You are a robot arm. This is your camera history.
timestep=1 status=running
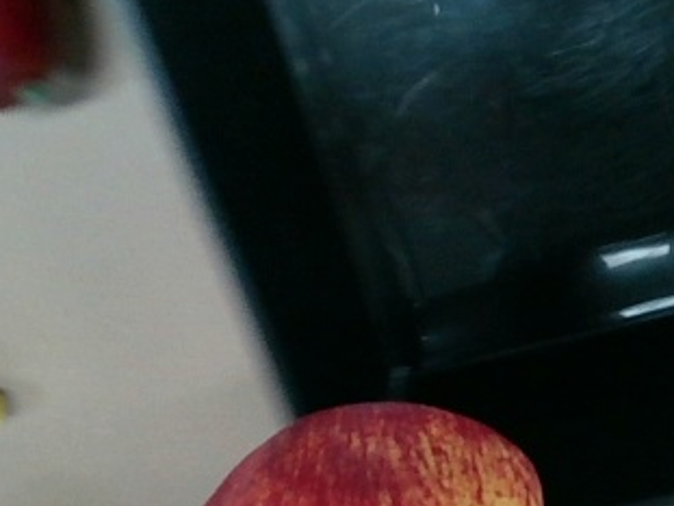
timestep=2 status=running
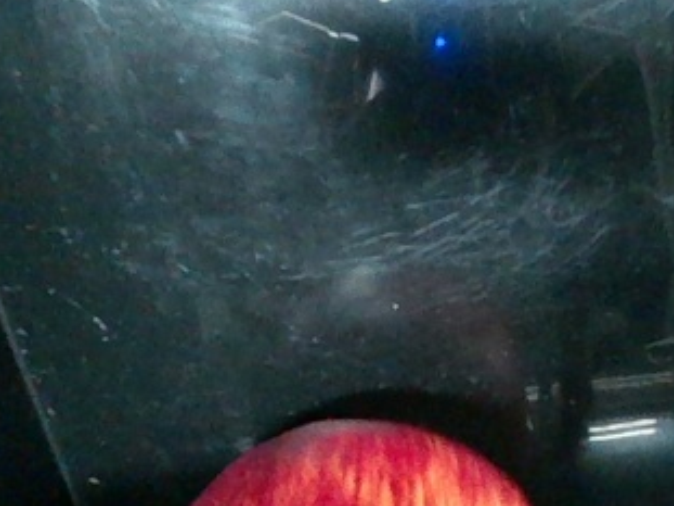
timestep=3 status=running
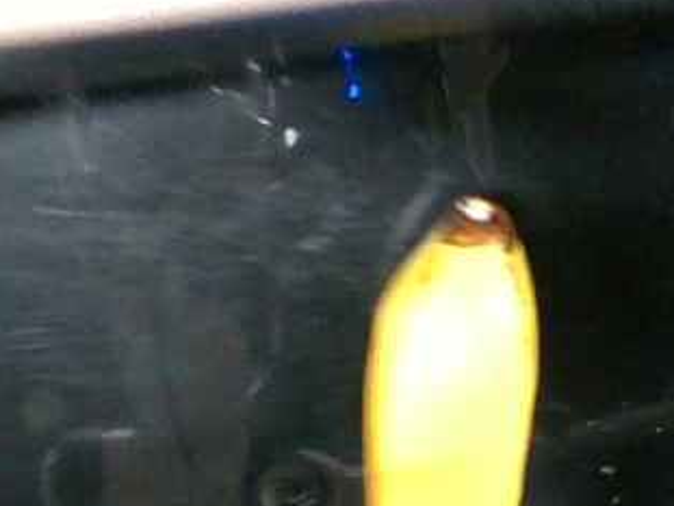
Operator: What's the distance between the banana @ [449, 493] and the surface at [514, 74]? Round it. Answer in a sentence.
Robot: A straight line from the banana @ [449, 493] to the surface at [514, 74] would be 0.10 meters long.
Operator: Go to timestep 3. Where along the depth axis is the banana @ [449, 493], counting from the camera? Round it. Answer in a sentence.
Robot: Looking through the camera, the banana @ [449, 493] is about 0.18 meters away.
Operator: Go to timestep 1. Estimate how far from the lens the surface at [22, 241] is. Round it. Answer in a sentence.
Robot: Seen from the camera, the surface at [22, 241] lies at a depth of 0.34 meters.
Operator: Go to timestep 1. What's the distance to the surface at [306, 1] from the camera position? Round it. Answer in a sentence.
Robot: The camera's distance to the surface at [306, 1] comes out to 0.29 meters.
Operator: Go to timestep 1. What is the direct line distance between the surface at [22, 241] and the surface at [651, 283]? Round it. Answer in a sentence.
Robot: The real-world distance between the surface at [22, 241] and the surface at [651, 283] is approximately 0.24 meters.
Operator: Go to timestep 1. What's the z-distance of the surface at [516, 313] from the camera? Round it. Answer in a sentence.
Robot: The camera's distance to the surface at [516, 313] comes out to 0.31 meters.
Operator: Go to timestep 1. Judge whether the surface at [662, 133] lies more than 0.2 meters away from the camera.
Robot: yes
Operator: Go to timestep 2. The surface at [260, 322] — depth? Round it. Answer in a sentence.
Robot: Seen from the camera, the surface at [260, 322] lies at a depth of 0.17 meters.
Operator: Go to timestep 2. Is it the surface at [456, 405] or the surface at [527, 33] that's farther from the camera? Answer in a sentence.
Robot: Of the surface at [456, 405] and the surface at [527, 33], the more distant from the viewpoint is the surface at [456, 405].
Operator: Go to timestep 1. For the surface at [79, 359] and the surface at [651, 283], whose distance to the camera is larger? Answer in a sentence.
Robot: Comparing how far the surface at [79, 359] and the surface at [651, 283] are from the camera, the farther is the surface at [79, 359].
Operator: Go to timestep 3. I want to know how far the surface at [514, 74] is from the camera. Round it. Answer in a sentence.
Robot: From the look of it, the surface at [514, 74] is 0.19 meters from the camera.
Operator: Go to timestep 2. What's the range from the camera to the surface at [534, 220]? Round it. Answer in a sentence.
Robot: The z-distance from the camera to the surface at [534, 220] is 0.15 meters.
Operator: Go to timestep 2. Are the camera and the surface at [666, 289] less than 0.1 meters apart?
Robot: no
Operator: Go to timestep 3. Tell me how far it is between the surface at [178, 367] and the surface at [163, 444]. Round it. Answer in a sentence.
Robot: The Euclidean distance from the surface at [178, 367] to the surface at [163, 444] measures 0.02 meters.
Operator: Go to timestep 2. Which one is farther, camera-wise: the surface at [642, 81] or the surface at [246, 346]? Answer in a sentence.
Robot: Out of the surface at [642, 81] and the surface at [246, 346], the one further from the camera is the surface at [246, 346].
